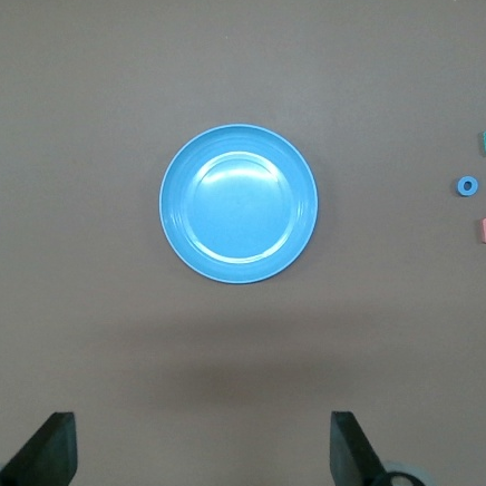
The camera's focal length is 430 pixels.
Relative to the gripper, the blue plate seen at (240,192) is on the right.
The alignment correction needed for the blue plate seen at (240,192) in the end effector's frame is 2.0 centimeters to the right and 11.1 centimeters up.
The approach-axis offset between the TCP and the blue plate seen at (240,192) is 40.1 centimeters.
